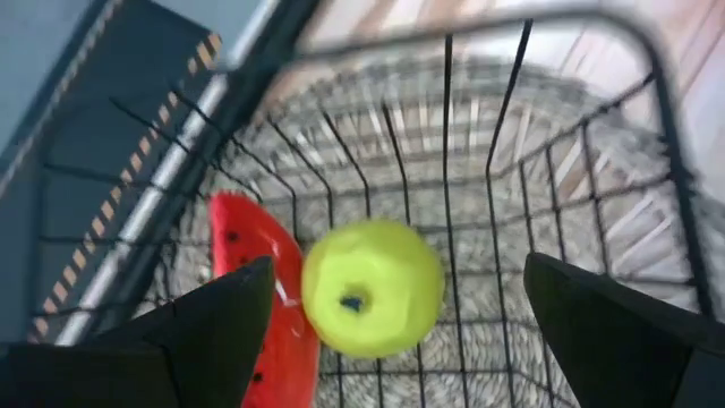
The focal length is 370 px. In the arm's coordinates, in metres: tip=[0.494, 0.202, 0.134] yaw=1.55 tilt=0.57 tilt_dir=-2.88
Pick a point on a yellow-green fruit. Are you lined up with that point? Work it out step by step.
Yellow-green fruit: pixel (374, 281)
Spot straight below the gripper: (412, 274)
Error right in the picture ≈ -0.017 m
Error up in the picture ≈ -0.003 m
Picture right, in the arm's axes = (cos(yaw), sin(yaw)) = (cos(1.55), sin(1.55)) = (0.021, 1.000)
Picture up, in the arm's axes = (-sin(yaw), cos(yaw)) = (-1.000, 0.021)
Move = error right × picture right + error up × picture up = -0.017 × (0.021, 1.000) + (-0.003) × (-1.000, 0.021) = (0.003, -0.017) m
New position = tip + move = (0.494, 0.202) + (0.003, -0.017) = (0.497, 0.185) m
Length of the move = √(0.003² + (-0.017)²) = 0.017 m
Lined up (within 0.02 m)? 0.017 < 0.02, so yes
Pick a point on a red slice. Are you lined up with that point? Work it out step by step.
Red slice: pixel (250, 237)
Spot straight below the gripper: (412, 274)
Error right in the picture ≈ -0.086 m
Error up in the picture ≈ 0.020 m
Picture right, in the arm's axes = (cos(yaw), sin(yaw)) = (cos(1.55), sin(1.55)) = (0.021, 1.000)
Picture up, in the arm's axes = (-sin(yaw), cos(yaw)) = (-1.000, 0.021)
Move = error right × picture right + error up × picture up = -0.086 × (0.021, 1.000) + 0.020 × (-1.000, 0.021) = (-0.022, -0.086) m
New position = tip + move = (0.494, 0.202) + (-0.022, -0.086) = (0.472, 0.116) m
Length of the move = √((-0.022)² + (-0.086)²) = 0.089 m
Lined up (within 0.02 m)? 0.089 ≥ 0.02, so no
